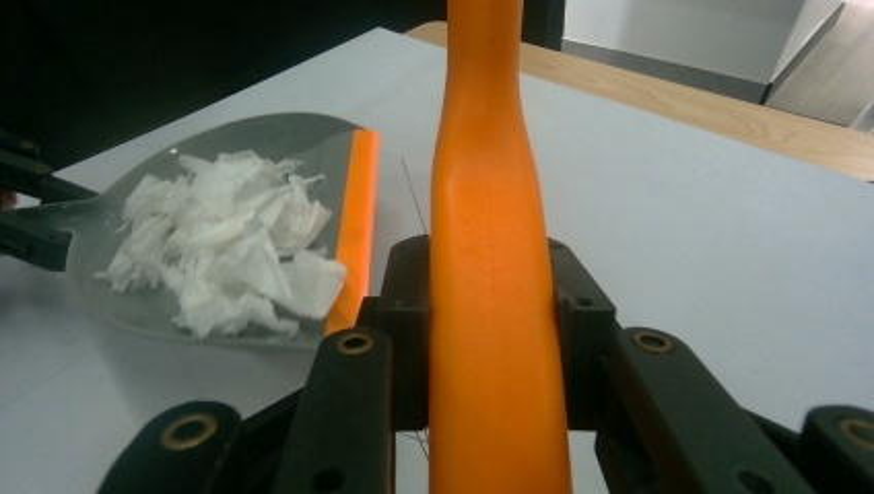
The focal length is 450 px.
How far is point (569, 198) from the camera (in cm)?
31.8
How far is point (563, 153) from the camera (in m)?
0.35
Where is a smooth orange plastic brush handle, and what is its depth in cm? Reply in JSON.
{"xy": [499, 422], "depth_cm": 7.2}
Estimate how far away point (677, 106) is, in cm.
41.5
